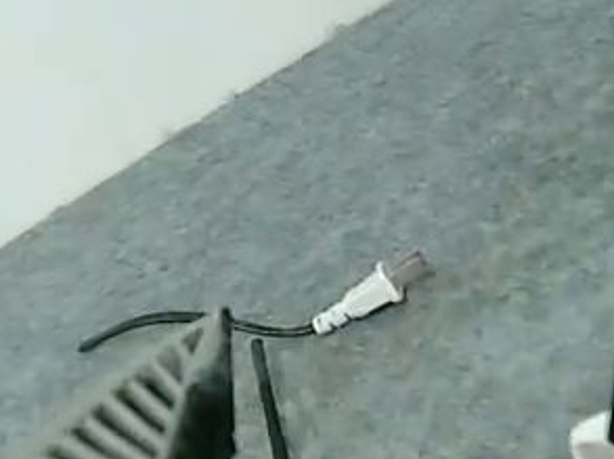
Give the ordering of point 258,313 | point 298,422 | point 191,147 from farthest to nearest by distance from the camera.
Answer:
point 191,147, point 258,313, point 298,422

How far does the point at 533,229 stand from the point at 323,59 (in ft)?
0.673

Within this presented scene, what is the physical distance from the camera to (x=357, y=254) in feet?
1.374

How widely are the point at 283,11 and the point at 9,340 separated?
0.240m

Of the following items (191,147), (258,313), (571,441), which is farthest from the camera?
(191,147)

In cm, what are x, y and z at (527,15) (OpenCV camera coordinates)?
(11.9, -11.5, 50.1)

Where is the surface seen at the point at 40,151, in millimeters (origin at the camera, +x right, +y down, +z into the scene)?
(-151, -44, 539)

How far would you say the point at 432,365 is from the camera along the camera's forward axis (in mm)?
359

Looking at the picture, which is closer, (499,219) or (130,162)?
(499,219)

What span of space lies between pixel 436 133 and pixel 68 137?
0.216m

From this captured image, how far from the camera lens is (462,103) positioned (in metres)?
0.467

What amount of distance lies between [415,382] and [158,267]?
6.42 inches

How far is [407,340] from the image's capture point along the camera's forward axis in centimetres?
37.3

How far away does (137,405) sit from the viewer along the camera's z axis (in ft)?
0.342

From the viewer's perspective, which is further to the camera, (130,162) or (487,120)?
(130,162)

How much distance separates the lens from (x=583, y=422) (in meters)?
0.314

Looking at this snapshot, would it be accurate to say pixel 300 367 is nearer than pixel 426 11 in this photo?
Yes

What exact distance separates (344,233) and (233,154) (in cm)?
10.8

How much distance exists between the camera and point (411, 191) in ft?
1.424

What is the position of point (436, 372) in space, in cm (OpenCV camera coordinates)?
(4.9, 5.3, 35.7)

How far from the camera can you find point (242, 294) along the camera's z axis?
1.406 ft

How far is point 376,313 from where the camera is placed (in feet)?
1.278

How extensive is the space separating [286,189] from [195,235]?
0.050 m
